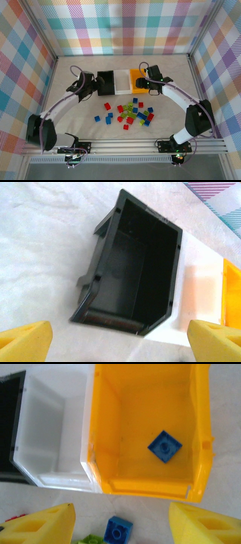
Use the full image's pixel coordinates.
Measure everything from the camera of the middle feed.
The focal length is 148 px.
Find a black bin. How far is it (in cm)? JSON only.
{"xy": [124, 272], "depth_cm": 26.4}
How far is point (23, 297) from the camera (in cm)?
18.9
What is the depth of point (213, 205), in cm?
45.9
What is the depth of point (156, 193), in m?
0.336
